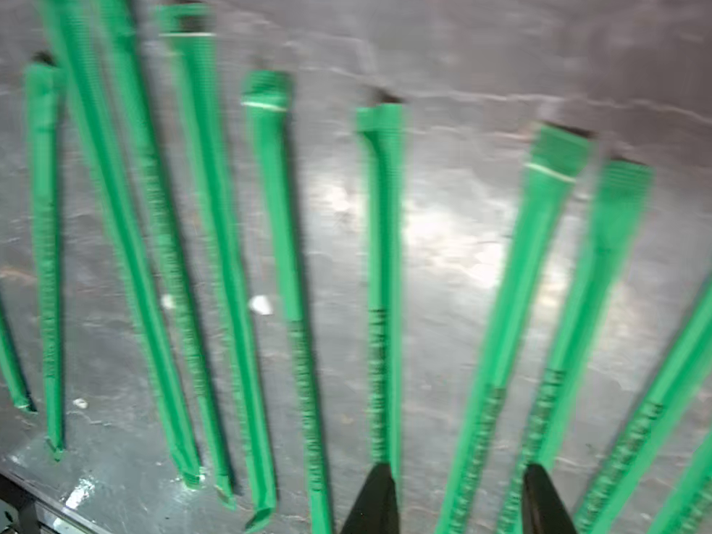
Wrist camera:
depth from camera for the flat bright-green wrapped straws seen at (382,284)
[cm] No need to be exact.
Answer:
It's about 17 cm away.
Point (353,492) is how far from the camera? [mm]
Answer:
Its depth is about 241 mm.
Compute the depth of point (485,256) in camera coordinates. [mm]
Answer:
Roughly 151 mm.
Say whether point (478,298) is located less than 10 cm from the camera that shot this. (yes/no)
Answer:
no
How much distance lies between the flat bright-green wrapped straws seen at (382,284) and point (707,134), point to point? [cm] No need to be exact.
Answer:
I get 11 cm.
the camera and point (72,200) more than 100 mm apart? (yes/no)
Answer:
yes
